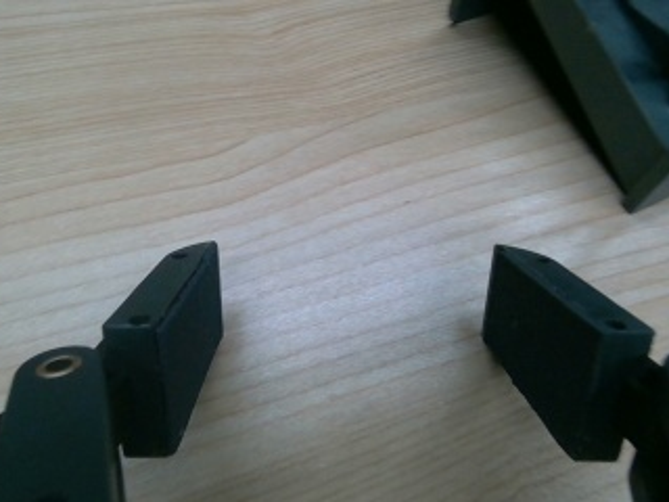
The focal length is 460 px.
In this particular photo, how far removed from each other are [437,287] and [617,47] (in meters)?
0.079

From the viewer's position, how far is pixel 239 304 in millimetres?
113

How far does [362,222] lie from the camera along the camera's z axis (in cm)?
12.6

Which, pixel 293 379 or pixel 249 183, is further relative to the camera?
pixel 249 183

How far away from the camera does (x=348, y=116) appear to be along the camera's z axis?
0.474ft

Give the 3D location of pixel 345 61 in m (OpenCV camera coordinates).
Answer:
(0.004, -0.065, 0.157)

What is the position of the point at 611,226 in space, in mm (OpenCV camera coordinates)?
(76, -7, 129)

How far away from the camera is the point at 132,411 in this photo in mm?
66

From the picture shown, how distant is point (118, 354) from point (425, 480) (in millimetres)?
69

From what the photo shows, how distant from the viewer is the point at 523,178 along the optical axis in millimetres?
136

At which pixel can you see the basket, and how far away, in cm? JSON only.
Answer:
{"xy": [640, 95], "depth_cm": 12.0}

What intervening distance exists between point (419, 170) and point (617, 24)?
63 mm

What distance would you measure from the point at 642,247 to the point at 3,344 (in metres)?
0.165

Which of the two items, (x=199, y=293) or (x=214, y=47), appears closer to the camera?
(x=199, y=293)

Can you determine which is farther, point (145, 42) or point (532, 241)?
point (145, 42)

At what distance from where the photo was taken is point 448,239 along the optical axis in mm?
125

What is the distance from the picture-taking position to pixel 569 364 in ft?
0.226

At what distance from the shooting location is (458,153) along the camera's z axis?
0.139m
